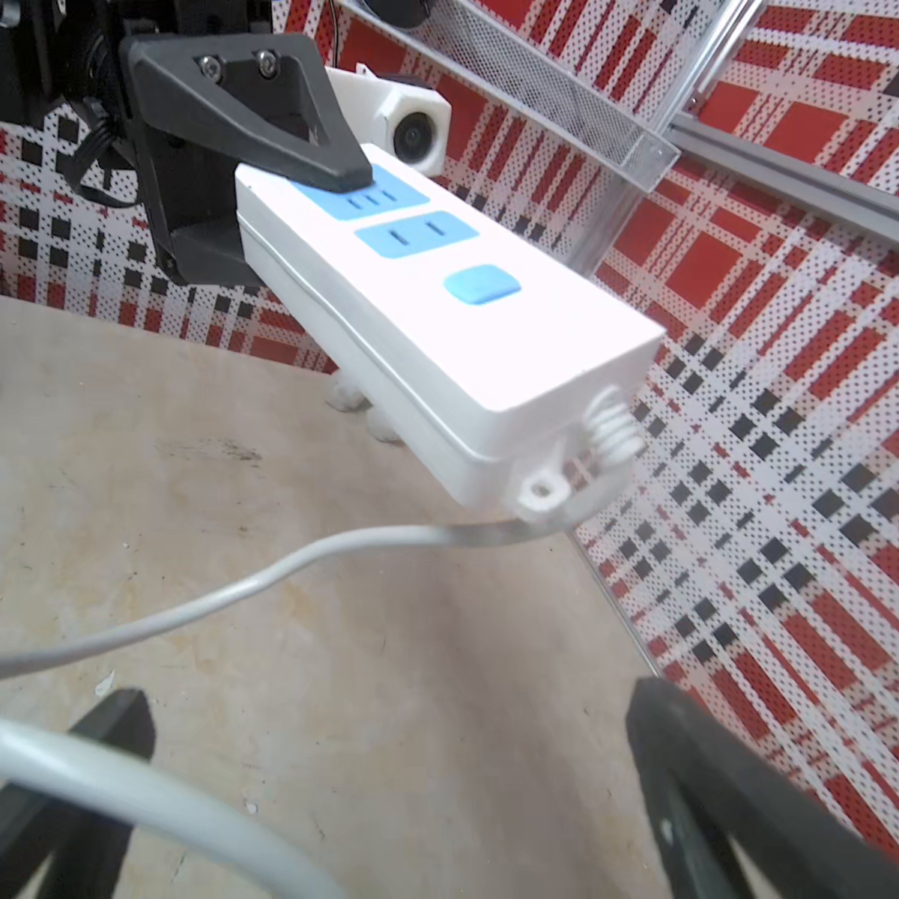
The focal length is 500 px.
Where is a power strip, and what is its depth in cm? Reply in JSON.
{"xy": [487, 347], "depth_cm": 10.7}
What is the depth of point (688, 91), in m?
0.66
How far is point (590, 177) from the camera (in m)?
0.72
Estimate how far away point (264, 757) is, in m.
0.34
